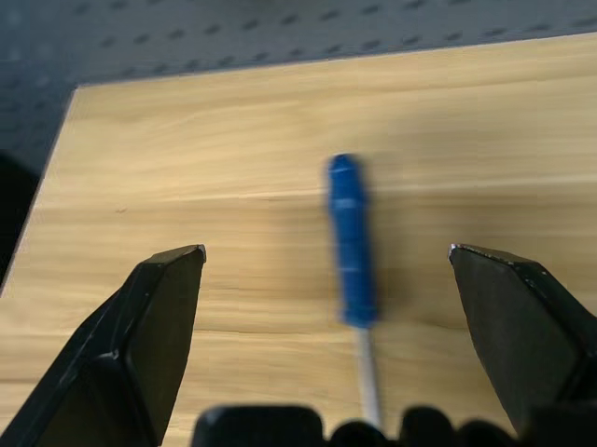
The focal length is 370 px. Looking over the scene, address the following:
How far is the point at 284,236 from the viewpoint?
20.2 cm

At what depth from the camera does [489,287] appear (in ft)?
0.28

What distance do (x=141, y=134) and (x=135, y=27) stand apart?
0.07 meters

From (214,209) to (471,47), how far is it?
19.1 cm

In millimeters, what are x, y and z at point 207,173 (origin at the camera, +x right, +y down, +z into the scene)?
(-57, -33, 231)

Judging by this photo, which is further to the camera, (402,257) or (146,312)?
(402,257)

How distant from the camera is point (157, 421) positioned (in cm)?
7.0

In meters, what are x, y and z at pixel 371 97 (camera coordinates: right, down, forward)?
(0.046, -0.081, 0.231)

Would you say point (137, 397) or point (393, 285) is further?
point (393, 285)

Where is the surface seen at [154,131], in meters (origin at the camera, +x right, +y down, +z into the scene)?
(-0.101, -0.067, 0.258)

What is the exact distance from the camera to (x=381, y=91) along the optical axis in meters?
0.23

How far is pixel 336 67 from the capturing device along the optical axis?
0.25m

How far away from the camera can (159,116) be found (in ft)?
0.86

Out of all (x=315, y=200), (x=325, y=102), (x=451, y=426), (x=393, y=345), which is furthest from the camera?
(x=325, y=102)

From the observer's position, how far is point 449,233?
18.5 centimetres

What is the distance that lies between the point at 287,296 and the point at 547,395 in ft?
0.43

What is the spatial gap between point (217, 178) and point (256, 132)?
0.129 ft

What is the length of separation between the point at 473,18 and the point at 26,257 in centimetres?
31.6

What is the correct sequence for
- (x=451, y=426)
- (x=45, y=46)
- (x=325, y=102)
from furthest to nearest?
1. (x=45, y=46)
2. (x=325, y=102)
3. (x=451, y=426)

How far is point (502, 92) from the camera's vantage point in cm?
21.3

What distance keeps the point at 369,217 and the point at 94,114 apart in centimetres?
22.7

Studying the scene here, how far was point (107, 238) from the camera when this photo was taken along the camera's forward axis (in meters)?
0.23

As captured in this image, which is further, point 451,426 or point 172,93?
point 172,93
